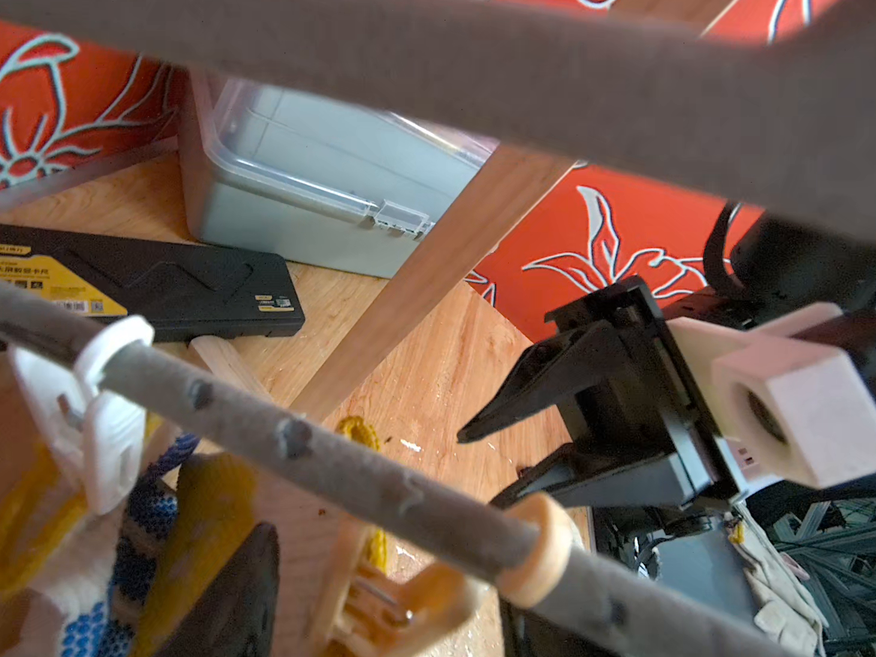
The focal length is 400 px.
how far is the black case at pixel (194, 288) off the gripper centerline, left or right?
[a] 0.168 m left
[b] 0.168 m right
a
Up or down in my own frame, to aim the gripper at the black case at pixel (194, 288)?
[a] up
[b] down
b
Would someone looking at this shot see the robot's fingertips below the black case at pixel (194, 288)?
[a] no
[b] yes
b
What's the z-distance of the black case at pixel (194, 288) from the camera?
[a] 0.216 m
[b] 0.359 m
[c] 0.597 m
b
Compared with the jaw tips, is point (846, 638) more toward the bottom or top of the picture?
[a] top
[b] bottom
b
